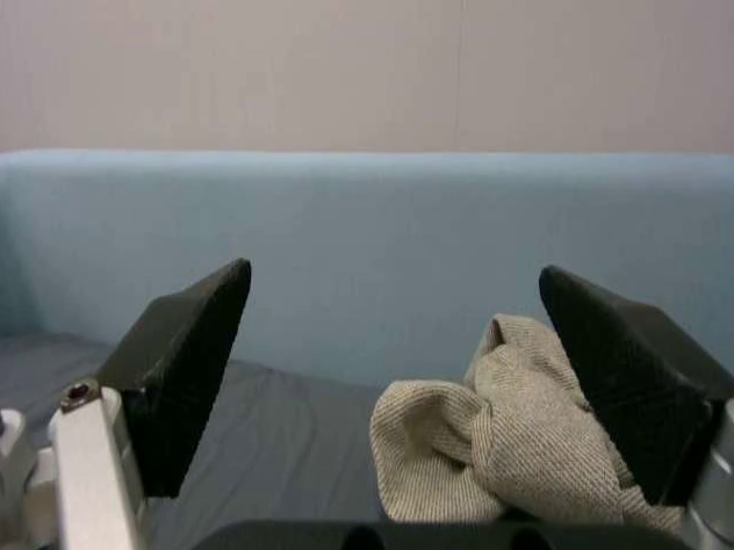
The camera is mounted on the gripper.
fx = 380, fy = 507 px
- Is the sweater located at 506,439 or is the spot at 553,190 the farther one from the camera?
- The spot at 553,190 sits farther back.
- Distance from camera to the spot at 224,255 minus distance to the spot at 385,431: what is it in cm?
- 40.3 centimeters behind.
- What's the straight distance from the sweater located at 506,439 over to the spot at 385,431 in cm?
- Straight line: 14.2 centimeters.
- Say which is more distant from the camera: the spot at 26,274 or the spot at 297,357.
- My answer is the spot at 26,274.
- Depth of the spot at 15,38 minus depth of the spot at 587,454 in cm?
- Estimated 66.4 centimeters.
